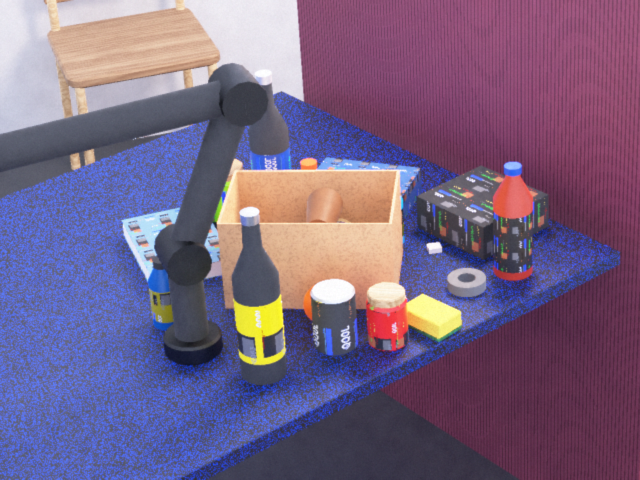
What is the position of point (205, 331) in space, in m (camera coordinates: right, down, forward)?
(-0.191, 0.153, 2.743)

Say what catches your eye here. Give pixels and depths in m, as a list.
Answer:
- cup (324,206): 2.882 m
- can (334,317): 2.694 m

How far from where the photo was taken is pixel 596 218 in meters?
3.102

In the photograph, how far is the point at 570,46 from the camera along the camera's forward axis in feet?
9.815

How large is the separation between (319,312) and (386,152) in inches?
30.01

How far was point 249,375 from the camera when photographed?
8.778ft

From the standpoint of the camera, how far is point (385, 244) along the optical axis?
279.1 centimetres

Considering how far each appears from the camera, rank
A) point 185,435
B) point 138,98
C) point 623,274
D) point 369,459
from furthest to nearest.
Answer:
point 138,98
point 369,459
point 623,274
point 185,435

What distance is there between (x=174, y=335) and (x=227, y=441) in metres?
0.279

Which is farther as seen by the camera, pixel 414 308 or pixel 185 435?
pixel 414 308

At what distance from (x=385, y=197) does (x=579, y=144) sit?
393 mm

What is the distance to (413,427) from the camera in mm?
3798

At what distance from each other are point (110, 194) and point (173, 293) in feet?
2.130

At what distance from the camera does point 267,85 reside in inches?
119.13

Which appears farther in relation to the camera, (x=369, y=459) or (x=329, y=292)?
(x=369, y=459)

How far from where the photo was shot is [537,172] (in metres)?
3.191

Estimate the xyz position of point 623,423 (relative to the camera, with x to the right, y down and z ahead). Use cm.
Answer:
(60.2, 36.4, 325.4)

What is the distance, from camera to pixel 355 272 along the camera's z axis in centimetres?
282.6
